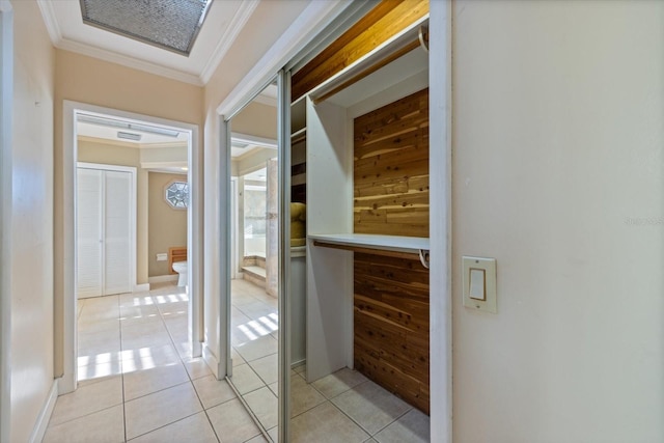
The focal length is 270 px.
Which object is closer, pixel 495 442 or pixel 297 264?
pixel 495 442

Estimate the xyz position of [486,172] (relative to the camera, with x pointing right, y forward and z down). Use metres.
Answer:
(0.36, 0.63, -0.11)

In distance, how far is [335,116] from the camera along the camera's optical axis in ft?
6.79

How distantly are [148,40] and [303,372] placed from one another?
2.77 m

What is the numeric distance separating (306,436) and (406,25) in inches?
92.0

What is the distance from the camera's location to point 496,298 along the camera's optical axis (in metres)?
0.62

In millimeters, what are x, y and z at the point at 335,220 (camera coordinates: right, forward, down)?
(27, 2049, -8)

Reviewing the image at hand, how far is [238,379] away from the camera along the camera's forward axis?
2047 millimetres

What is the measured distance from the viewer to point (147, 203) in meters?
4.80

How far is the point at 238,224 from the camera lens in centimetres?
212

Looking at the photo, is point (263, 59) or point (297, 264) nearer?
point (263, 59)

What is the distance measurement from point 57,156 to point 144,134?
7.24ft

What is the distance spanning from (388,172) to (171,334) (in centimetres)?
284

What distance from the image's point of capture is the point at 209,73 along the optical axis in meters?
2.42

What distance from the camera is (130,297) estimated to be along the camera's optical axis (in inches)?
167

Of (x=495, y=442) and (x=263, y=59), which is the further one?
(x=263, y=59)

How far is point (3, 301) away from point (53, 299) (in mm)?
1112

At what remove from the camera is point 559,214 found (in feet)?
1.75

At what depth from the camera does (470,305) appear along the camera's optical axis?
65 cm

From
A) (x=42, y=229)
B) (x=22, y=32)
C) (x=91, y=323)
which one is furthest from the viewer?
(x=91, y=323)

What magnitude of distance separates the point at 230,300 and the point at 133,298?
3.12 meters

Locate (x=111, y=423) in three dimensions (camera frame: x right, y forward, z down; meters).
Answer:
(-1.35, 1.68, 1.24)

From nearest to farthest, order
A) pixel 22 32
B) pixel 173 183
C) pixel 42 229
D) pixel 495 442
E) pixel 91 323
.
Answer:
1. pixel 495 442
2. pixel 22 32
3. pixel 42 229
4. pixel 91 323
5. pixel 173 183
